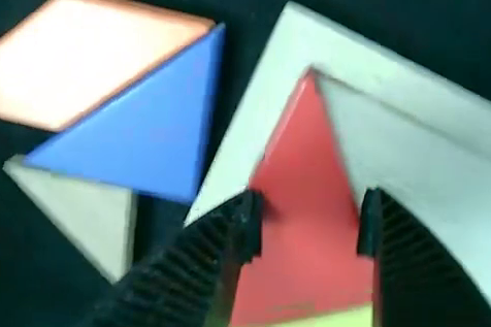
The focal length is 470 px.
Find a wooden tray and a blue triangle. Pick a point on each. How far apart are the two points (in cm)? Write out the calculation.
Wooden tray: pixel (401, 77), depth ≈ 11.3 cm
Blue triangle: pixel (149, 139), depth ≈ 12.4 cm
Difference across the image ≈ 6.6 cm
Depth difference = 12.4 - 11.3 = 1.1 cm
Straight-line distance = √(difference across the image² + depth difference²) = √(6.6² + 1.1²) = 6.7 cm
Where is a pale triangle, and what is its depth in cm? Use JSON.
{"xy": [87, 211], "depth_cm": 13.3}
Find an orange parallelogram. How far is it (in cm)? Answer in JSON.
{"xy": [72, 52], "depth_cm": 11.7}
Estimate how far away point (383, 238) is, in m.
0.106
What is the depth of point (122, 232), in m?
0.136
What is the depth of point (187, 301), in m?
0.089
